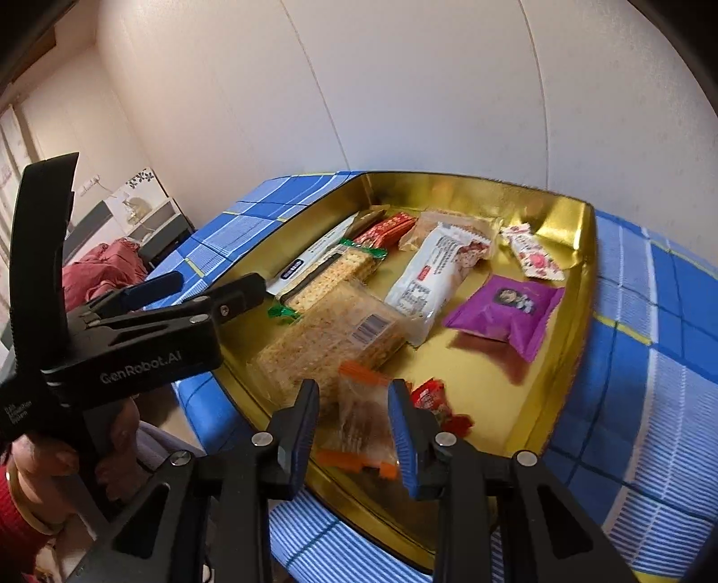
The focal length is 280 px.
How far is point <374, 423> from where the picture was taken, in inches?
roughly 5.3 inches
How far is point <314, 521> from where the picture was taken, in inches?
roughly 4.8 inches
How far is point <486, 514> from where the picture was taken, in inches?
roughly 1.8 inches
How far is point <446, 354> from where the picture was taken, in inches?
roughly 6.9 inches
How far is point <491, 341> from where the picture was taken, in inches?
roughly 6.7 inches
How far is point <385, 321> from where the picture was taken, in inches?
roughly 6.8 inches
